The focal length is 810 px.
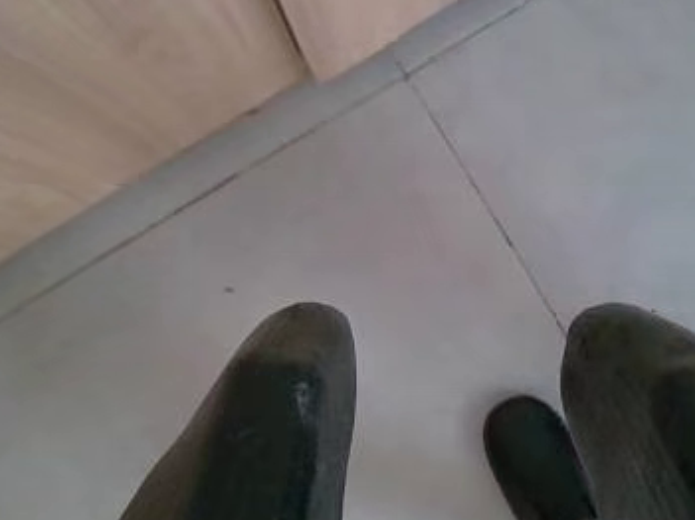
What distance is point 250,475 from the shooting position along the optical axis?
0.207ft

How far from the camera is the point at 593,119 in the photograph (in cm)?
65.8

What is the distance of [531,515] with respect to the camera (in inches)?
23.60

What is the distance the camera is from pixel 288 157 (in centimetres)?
68.1

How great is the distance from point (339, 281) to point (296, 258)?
0.04m

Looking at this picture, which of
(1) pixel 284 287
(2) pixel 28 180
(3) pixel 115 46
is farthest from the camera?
(1) pixel 284 287

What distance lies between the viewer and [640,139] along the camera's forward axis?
0.65 m

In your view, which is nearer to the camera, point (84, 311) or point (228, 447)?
point (228, 447)

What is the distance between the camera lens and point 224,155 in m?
0.69

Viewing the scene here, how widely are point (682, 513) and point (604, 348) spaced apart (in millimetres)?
27

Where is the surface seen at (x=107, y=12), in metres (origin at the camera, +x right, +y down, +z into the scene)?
(-0.125, -0.130, 0.432)

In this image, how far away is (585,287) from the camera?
645mm

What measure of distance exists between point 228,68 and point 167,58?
0.07m

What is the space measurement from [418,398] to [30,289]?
341 millimetres

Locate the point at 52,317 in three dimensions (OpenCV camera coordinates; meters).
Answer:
(-0.248, 0.048, 0.692)

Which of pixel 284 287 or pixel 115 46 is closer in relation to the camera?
pixel 115 46

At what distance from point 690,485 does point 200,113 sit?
60.1 cm

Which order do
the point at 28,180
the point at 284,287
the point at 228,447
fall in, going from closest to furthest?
the point at 228,447 → the point at 28,180 → the point at 284,287

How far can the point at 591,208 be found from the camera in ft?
2.13

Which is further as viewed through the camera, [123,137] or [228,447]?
[123,137]

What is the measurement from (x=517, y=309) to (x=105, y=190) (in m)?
0.35

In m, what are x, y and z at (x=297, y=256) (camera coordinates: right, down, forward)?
(-0.040, -0.004, 0.673)

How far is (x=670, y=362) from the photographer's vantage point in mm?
75
